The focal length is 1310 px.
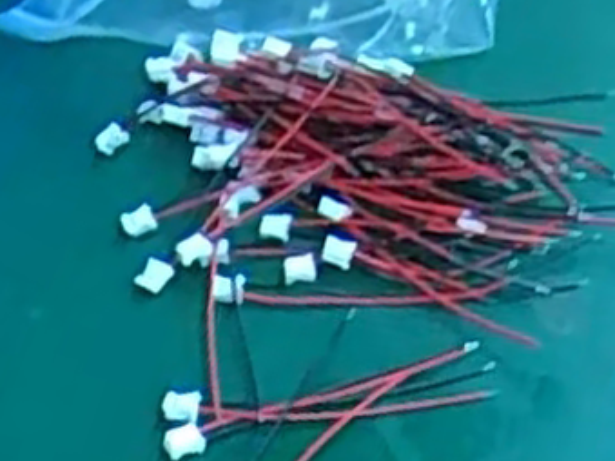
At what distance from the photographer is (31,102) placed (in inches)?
13.94

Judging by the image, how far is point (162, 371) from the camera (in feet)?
0.948

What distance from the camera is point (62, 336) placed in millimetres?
301

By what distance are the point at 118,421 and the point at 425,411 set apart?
0.065 metres

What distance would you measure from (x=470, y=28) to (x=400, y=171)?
0.252ft

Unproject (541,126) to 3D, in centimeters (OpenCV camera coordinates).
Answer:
(6.0, -2.7, 33.3)

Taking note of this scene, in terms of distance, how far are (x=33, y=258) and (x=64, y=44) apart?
0.072 meters

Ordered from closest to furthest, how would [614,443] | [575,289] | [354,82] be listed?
[614,443], [575,289], [354,82]

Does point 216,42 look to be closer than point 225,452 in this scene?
No

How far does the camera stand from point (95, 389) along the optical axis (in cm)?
28.7

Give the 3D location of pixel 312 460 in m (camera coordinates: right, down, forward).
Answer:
(0.001, 0.047, 0.270)

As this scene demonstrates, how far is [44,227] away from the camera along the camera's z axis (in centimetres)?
32.4

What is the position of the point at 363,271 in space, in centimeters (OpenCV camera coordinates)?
(1.3, 1.0, 30.4)

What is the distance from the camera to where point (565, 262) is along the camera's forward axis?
0.989 ft

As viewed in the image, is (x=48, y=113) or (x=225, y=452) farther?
(x=48, y=113)

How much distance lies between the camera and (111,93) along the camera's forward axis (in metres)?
0.348

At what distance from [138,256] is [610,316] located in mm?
111

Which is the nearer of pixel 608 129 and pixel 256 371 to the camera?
pixel 256 371

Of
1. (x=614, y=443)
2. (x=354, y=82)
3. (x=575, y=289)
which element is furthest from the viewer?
(x=354, y=82)

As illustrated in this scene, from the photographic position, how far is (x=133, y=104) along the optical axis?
34.3 centimetres

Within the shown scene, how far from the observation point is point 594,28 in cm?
36.9

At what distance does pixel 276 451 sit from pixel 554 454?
5.7 centimetres
